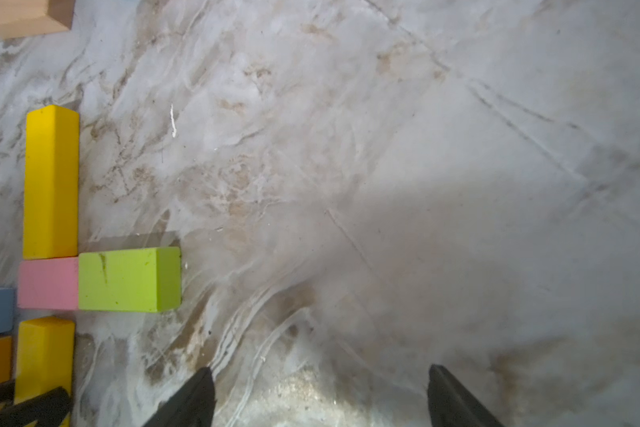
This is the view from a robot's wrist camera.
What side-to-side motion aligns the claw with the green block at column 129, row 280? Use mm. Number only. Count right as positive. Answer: -99
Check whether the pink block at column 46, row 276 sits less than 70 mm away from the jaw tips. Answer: no
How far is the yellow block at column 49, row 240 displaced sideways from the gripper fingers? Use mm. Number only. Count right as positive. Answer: -167
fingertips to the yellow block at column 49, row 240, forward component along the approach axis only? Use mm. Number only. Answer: 79
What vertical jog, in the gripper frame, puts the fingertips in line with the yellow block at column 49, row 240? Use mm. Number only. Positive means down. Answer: -9
